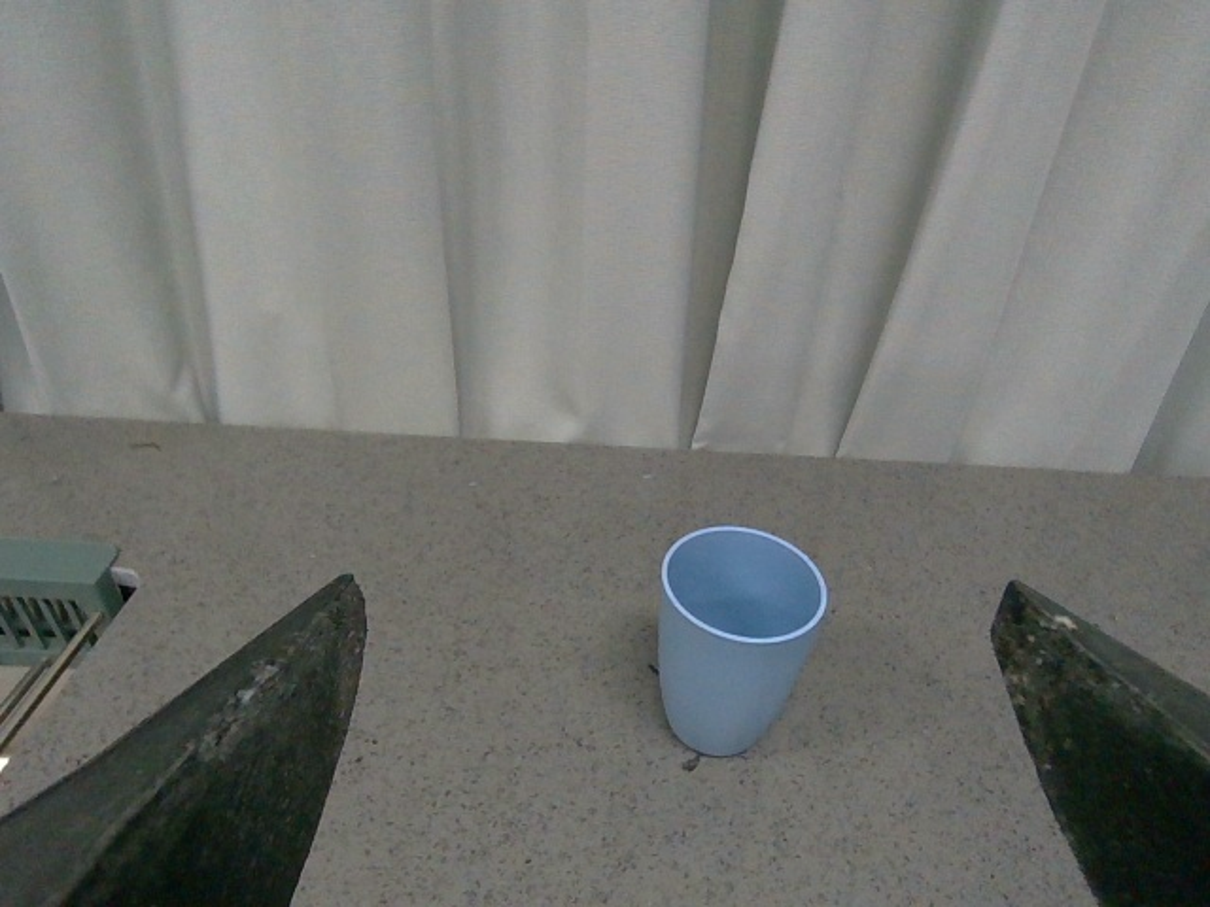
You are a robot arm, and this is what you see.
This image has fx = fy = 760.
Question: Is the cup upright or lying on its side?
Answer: It is upright.

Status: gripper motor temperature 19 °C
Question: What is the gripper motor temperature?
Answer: 19 °C

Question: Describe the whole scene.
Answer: A plain light blue cup sits on a speckled grey-brown surface, with a pale, pleated curtain hanging behind it. Two dark, worn gripper fingers point in from the lower left and lower right. Part of a grey-green slotted object is visible at the left edge.

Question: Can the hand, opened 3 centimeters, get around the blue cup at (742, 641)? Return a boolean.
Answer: False

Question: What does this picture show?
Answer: A light blue cup stands on a speckled grey-brown surface in front of a pale curtain, with two dark gripper fingers reaching in from the sides.

